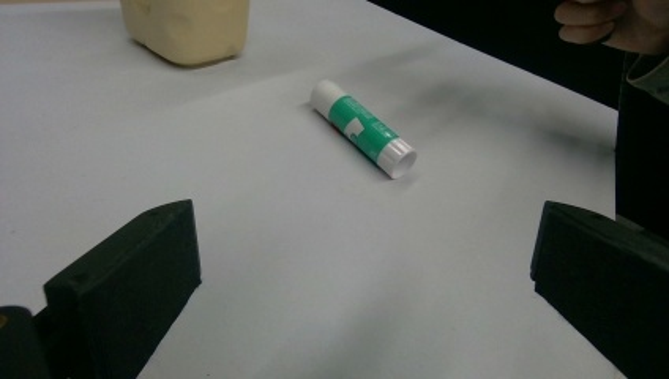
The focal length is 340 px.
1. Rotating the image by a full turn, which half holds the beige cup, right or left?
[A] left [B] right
[A]
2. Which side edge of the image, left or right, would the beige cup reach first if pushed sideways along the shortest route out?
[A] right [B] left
[B]
